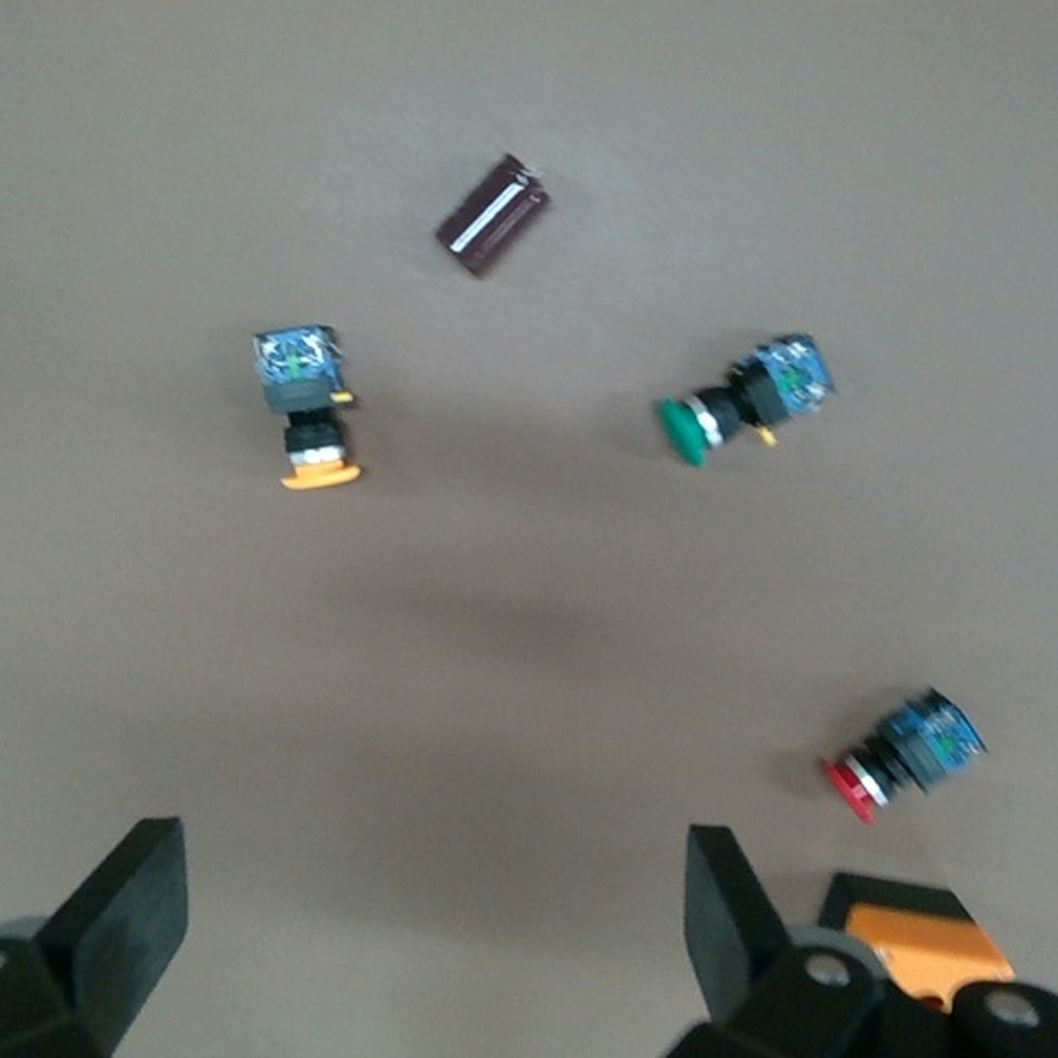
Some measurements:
[request] Calling sorted(objects, key=lambda o: o.y) on pixel coordinates with y pointing down, which is last, the red button at (904, 754) or the dark cylinder at (494, 214)?
[reply] The red button.
[request] If a pointer landed on the red button at (904, 754) when it was meant for the dark cylinder at (494, 214), which direction would correct it, right or left?
[reply] Left.
[request] Would the red button at (904, 754) have to move rightward in the image to sit directly above or below the yellow button at (309, 406)?
[reply] No.
[request] Suppose the dark cylinder at (494, 214) gets carried past the yellow button at (309, 406) to its far side. Would it go right or left across the image?
[reply] Left.
